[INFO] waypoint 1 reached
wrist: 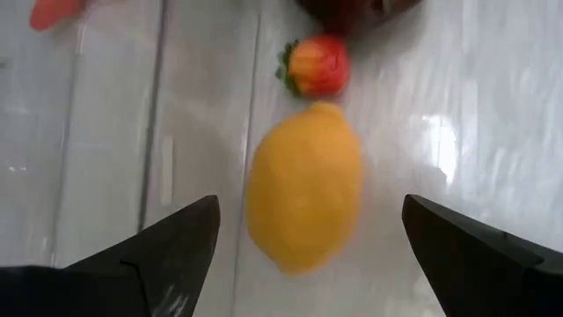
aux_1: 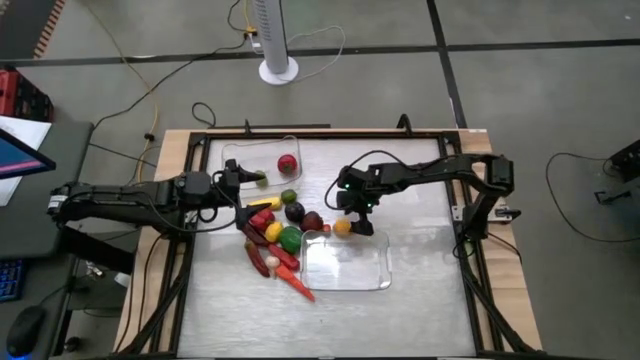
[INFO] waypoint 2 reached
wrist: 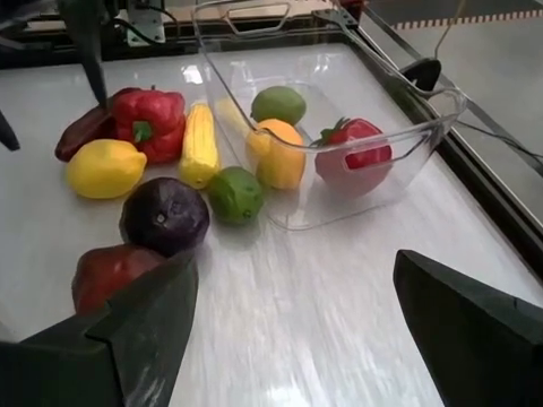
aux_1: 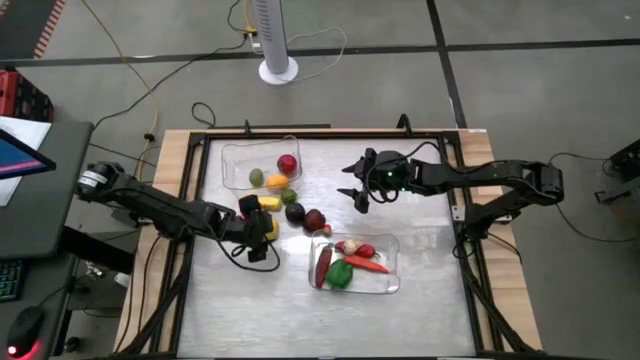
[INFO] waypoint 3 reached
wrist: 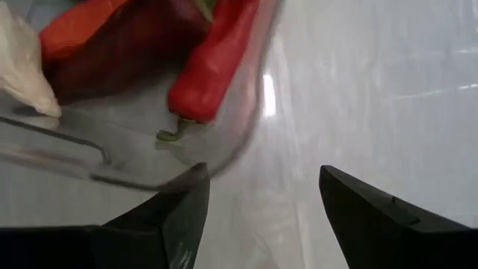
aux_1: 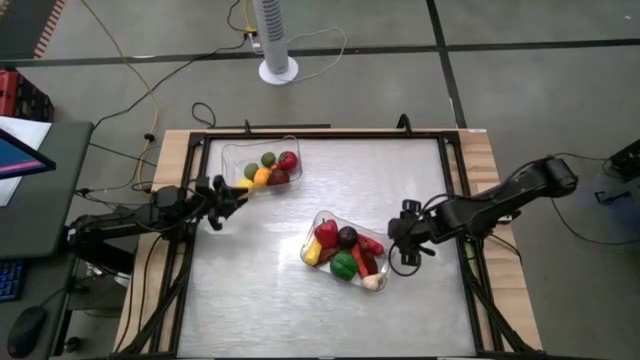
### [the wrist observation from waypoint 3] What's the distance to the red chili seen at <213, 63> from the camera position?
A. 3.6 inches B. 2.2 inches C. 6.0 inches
C. 6.0 inches

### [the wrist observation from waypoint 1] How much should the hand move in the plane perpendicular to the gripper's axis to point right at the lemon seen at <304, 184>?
Left: 0.1 inches, up: 0.4 inches.

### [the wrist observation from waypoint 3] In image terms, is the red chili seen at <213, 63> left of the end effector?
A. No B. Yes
B. Yes

